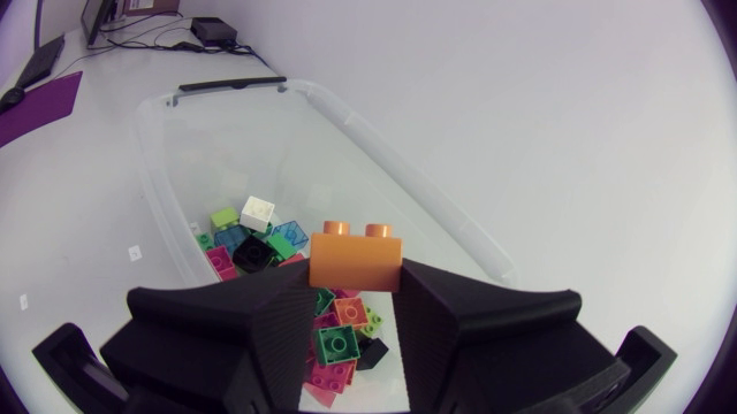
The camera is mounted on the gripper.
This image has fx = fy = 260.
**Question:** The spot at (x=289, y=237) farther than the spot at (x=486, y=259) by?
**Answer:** 10.8 centimetres

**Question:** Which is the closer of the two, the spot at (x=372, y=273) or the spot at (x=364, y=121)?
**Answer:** the spot at (x=372, y=273)

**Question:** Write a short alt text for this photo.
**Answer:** Robot gripper above a bin of toy bricks

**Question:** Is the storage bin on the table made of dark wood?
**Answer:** No, the bin is made of clear or translucent plastic.

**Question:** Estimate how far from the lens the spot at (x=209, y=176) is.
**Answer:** 23.1 centimetres

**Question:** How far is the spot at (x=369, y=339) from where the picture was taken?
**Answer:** 24.1 centimetres

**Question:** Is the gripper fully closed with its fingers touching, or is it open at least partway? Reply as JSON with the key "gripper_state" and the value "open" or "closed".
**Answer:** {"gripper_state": "open"}

